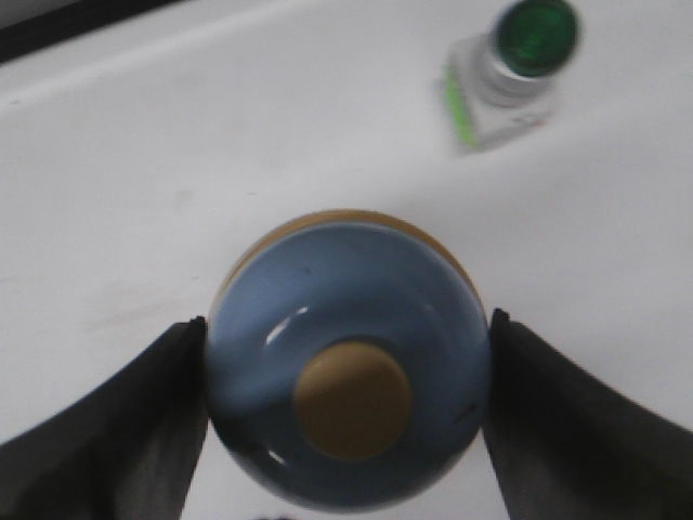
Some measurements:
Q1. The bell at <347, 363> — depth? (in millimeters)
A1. 86 mm

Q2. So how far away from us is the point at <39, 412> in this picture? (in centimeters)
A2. 22.4 cm

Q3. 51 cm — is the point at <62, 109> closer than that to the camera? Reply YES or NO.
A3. YES

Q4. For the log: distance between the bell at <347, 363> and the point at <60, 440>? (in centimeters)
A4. 4.1 cm

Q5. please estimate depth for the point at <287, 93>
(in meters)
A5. 0.240 m

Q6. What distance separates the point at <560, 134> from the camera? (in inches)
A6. 9.3 in

